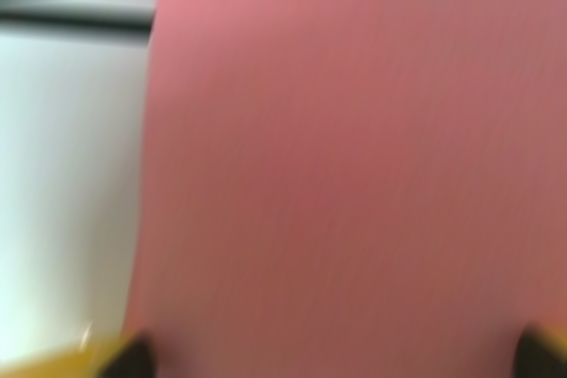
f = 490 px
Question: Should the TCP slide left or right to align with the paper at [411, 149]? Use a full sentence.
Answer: Compared with the jaws, the paper at [411, 149] is off to the right.

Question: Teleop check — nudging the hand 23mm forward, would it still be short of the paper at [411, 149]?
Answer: No.

